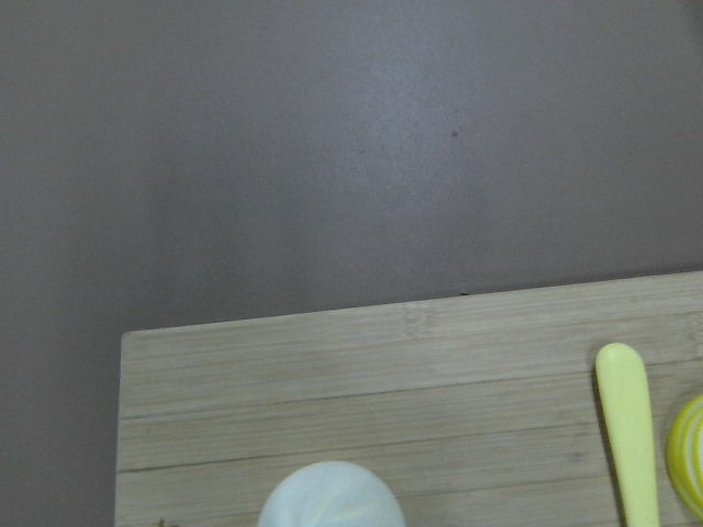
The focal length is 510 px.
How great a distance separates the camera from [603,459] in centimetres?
22.2

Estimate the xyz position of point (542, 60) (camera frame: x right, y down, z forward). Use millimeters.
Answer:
(115, -122, 309)

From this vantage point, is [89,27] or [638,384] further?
[89,27]

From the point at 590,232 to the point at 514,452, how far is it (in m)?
0.126

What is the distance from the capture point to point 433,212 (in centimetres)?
28.1

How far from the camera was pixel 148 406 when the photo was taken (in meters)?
0.234

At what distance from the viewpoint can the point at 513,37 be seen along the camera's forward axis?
0.314m

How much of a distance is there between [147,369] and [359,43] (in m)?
0.226

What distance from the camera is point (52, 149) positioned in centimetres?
29.8

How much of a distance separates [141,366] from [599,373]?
0.692 ft

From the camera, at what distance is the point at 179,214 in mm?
284

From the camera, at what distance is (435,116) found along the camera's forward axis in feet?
0.980

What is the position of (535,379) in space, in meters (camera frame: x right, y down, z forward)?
(0.084, 0.054, 0.233)

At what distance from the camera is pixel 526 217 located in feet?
0.912

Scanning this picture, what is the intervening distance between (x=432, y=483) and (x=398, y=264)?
0.356ft

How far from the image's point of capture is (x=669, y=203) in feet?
0.914

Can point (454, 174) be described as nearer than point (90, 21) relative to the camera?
Yes

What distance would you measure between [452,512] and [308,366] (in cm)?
8.9

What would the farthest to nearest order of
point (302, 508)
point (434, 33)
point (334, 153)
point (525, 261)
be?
point (434, 33) > point (334, 153) > point (525, 261) > point (302, 508)

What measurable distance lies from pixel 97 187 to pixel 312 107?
132mm

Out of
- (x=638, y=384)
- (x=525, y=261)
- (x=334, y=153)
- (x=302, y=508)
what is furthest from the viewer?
(x=334, y=153)

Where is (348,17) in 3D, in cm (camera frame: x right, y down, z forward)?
(-0.3, -15.6, 32.3)
